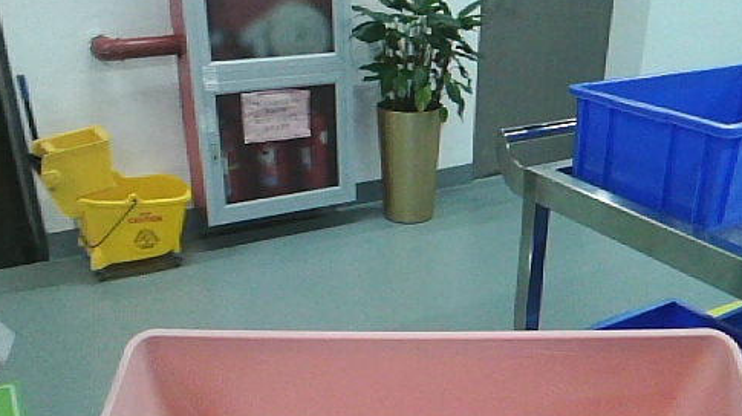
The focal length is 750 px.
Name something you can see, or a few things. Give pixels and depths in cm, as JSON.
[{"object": "yellow mop bucket", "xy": [127, 224], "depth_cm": 305.4}, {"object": "red pipe", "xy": [106, 48], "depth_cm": 301.8}, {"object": "green potted plant", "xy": [419, 69], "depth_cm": 328.3}, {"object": "gold plant pot", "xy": [409, 139], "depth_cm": 331.9}, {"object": "fire hose cabinet", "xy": [274, 57], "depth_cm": 311.7}]
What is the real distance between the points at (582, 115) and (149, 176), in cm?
240.8
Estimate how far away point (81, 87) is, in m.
3.06
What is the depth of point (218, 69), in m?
3.00
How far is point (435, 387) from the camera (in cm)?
43.7
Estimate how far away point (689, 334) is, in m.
0.40
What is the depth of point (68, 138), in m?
2.93
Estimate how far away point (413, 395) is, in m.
0.45
